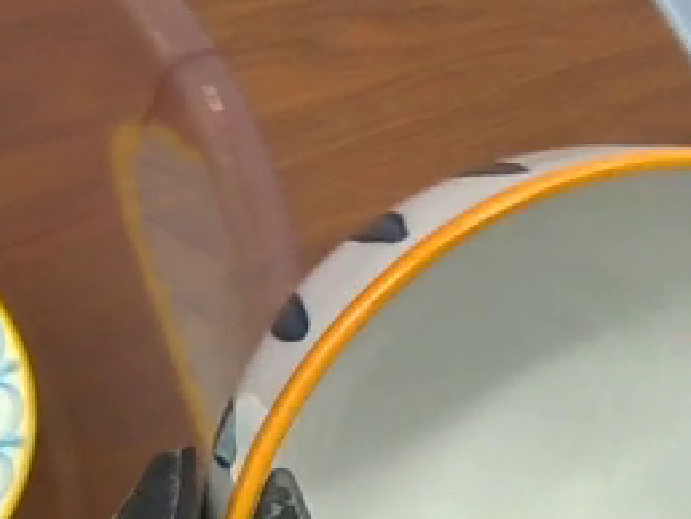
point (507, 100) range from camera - 48.1 cm
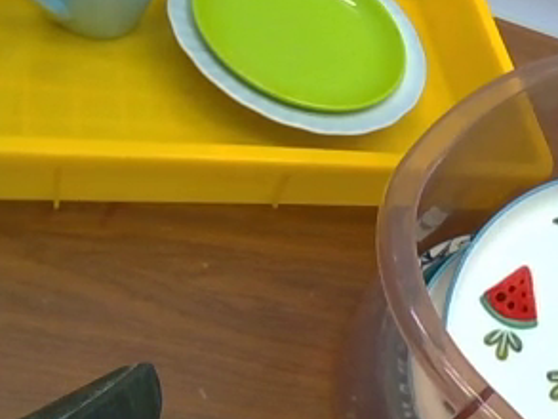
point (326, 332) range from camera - 43.8 cm
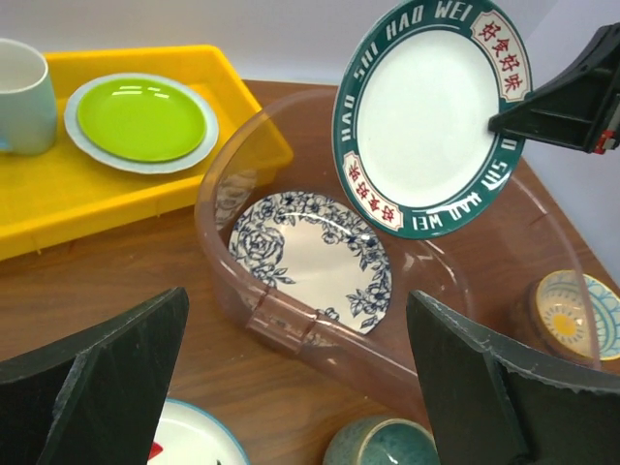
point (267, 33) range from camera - 63.1 cm
